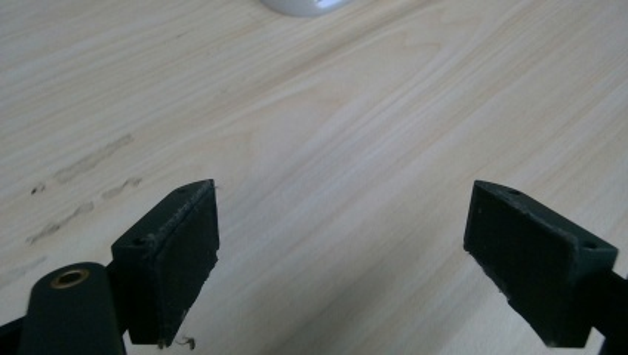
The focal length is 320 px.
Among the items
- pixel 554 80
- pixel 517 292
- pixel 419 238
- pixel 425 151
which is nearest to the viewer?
pixel 517 292

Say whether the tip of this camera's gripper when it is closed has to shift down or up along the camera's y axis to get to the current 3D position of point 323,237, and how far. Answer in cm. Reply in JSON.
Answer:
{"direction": "down", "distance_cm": 1.9}

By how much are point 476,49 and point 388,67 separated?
5.9 cm

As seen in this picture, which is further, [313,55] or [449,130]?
[313,55]

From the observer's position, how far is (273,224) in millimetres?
145

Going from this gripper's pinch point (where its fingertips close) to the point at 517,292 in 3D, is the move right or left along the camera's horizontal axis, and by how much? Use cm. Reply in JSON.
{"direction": "right", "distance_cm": 4.0}

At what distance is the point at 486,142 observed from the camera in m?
0.167

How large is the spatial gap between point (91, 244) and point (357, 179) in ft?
0.405

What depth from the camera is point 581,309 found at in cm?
6.5

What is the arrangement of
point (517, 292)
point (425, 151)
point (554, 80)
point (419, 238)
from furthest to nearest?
1. point (554, 80)
2. point (425, 151)
3. point (419, 238)
4. point (517, 292)

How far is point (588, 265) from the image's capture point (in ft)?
0.206

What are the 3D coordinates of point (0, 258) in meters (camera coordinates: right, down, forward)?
(-0.134, 0.034, 0.137)

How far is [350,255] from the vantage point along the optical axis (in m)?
0.139

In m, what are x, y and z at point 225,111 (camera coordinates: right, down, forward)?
(-0.048, -0.036, 0.175)

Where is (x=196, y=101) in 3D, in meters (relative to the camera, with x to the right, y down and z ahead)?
(-0.066, -0.043, 0.179)

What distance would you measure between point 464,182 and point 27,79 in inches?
9.81

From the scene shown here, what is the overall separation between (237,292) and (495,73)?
0.187m

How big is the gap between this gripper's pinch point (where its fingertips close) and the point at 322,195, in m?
0.039

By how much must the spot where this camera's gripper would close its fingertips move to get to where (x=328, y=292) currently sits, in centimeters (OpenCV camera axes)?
(-0.4, 4.0, 1.8)

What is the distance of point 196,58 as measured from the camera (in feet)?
0.639

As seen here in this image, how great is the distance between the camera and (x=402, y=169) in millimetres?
159

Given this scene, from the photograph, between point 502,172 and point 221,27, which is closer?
point 502,172

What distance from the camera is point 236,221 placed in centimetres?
14.6

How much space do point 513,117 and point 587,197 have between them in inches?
2.08

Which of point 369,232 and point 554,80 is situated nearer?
point 369,232

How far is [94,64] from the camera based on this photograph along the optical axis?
7.55 inches

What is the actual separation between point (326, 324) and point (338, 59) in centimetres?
14.7
